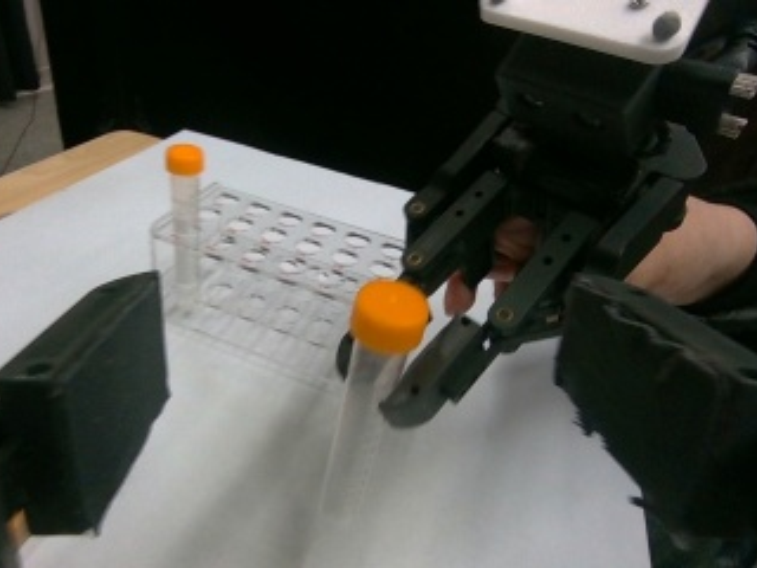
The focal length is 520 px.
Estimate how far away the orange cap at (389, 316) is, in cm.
14.2
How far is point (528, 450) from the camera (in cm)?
29.9
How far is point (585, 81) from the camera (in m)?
0.153
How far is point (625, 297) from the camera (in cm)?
8.2
